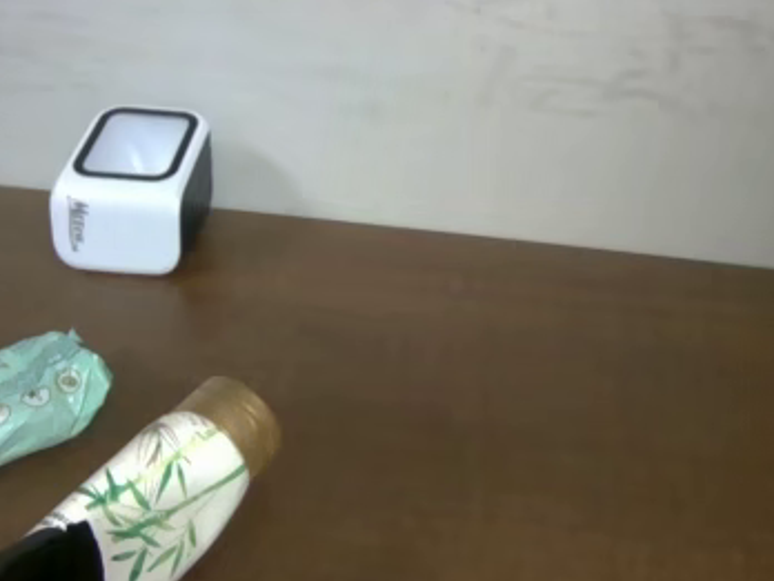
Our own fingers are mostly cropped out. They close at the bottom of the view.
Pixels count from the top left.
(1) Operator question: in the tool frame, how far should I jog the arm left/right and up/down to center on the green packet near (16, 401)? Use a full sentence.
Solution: The alignment correction needed for the green packet near (16, 401) in gripper coordinates is 20 cm to the left and 11 cm down.
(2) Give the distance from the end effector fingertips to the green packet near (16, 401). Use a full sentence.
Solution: The distance from the fingertips to the green packet is 31 cm.
